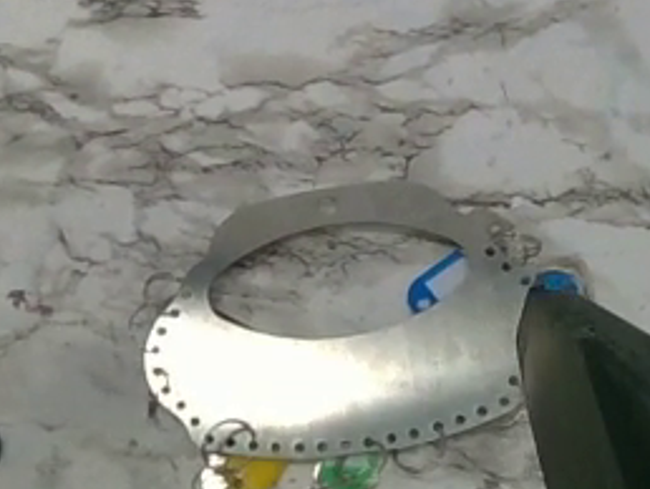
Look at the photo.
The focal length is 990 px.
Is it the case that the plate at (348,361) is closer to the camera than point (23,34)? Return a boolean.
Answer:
true
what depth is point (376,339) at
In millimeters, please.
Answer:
approx. 428 millimeters
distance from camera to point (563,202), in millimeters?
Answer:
approx. 444 millimeters
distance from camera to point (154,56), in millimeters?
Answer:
approx. 500 millimeters
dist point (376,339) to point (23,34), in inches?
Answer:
approx. 10.0 inches
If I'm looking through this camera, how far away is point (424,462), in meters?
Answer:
approx. 0.412 meters
